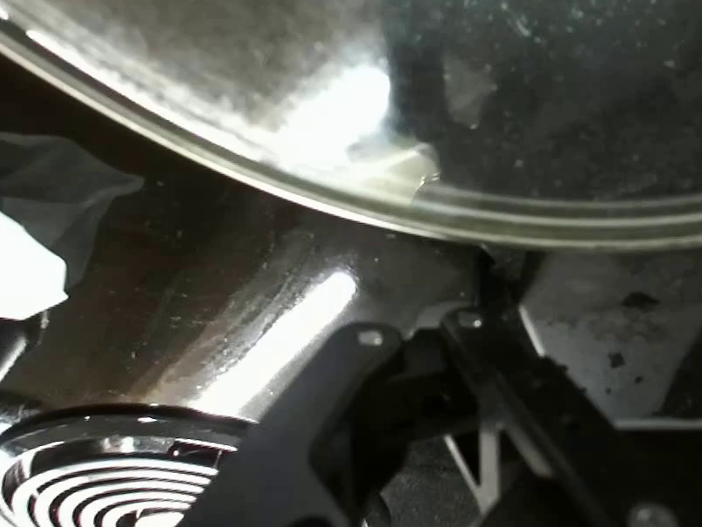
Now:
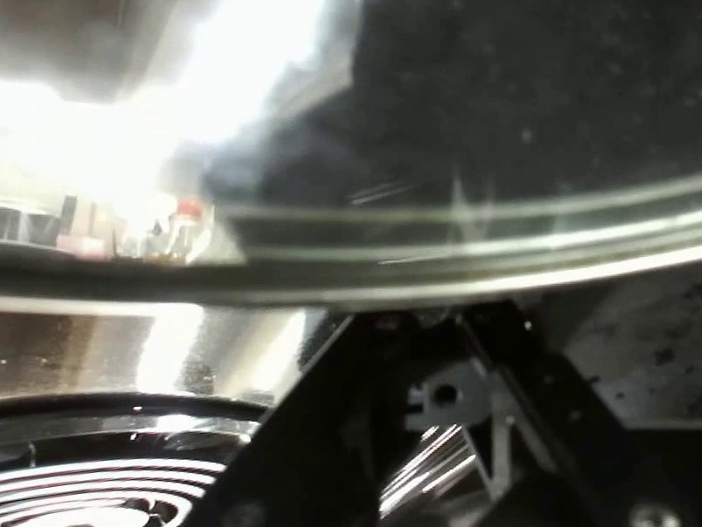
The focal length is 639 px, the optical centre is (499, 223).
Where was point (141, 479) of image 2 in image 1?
hidden
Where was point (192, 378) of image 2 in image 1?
hidden
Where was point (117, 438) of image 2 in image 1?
hidden
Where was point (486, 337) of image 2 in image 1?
on the gripper
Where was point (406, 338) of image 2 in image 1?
on the gripper
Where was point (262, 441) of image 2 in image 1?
on the gripper
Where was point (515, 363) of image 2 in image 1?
on the gripper
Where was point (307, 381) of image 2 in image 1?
on the gripper
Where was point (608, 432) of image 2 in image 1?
on the gripper
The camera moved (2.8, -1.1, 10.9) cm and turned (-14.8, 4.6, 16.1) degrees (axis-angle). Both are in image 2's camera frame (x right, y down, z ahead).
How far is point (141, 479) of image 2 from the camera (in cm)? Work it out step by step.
In image 1: hidden, so can't triangulate
Depth ≈ 28.4 cm
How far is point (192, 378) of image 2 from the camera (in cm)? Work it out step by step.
In image 1: hidden, so can't triangulate
Depth ≈ 24.8 cm
